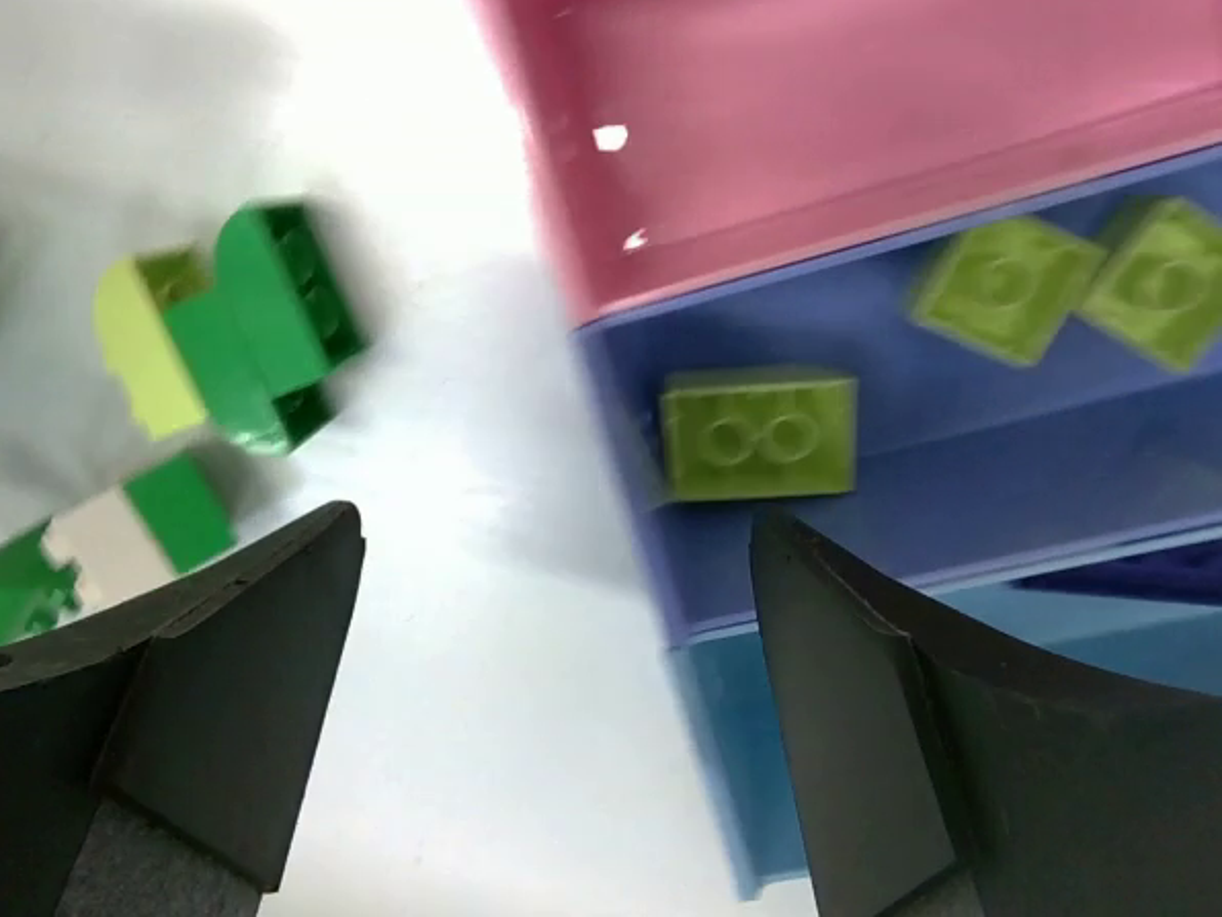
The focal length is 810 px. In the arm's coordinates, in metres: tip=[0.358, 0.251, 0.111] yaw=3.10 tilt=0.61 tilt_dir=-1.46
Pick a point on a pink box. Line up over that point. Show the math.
Pink box: at (745, 101)
Where the gripper would land: (601, 398)
Offset right in the image: about 0.038 m
Offset up in the image: about 0.082 m
Image right, in the arm's axes = (cos(yaw), sin(yaw)) = (cos(3.10), sin(3.10)) = (-0.999, 0.042)
Image up, in the arm's axes = (-sin(yaw), cos(yaw)) = (-0.042, -0.999)
Move = offset right * image right + offset up * image up = 0.038 * (-0.999, 0.042) + 0.082 * (-0.042, -0.999) = (-0.041, -0.080) m
Target = tip + move = (0.358, 0.251) + (-0.041, -0.080) = (0.317, 0.171) m
Distance to move = sqrt((-0.041)^2 + (-0.080)^2) = 0.090 m
Already lined up (within 0.02 m)? 0.090 >= 0.02, so no
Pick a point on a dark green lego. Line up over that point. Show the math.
Dark green lego: at (281, 290)
Where the gripper would land: (601, 398)
Offset right in the image: about -0.080 m
Offset up in the image: about 0.035 m
Image right, in the arm's axes = (cos(yaw), sin(yaw)) = (cos(3.10), sin(3.10)) = (-0.999, 0.042)
Image up, in the arm's axes = (-sin(yaw), cos(yaw)) = (-0.042, -0.999)
Move = offset right * image right + offset up * image up = -0.080 * (-0.999, 0.042) + 0.035 * (-0.042, -0.999) = (0.078, -0.038) m
Target = tip + move = (0.358, 0.251) + (0.078, -0.038) = (0.436, 0.213) m
Distance to move = sqrt(0.078^2 + (-0.038)^2) = 0.087 m
Already lined up (within 0.02 m)? 0.087 >= 0.02, so no
